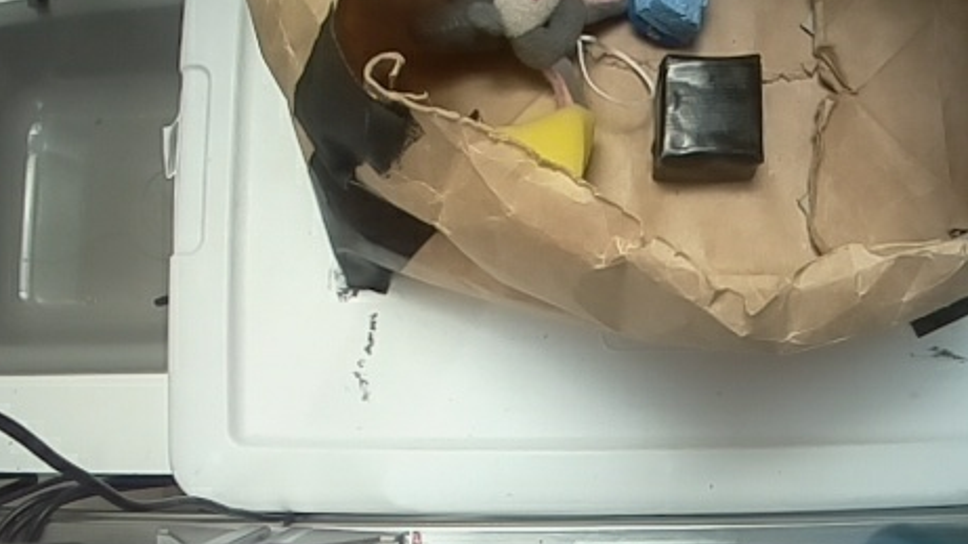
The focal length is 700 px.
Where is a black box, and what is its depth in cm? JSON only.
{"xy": [706, 112], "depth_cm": 27.1}
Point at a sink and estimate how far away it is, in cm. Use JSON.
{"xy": [55, 190], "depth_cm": 36.7}
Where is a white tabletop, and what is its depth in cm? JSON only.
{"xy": [643, 410], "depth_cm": 28.5}
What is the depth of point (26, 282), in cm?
36.0
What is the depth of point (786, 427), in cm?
28.3
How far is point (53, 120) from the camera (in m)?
0.369
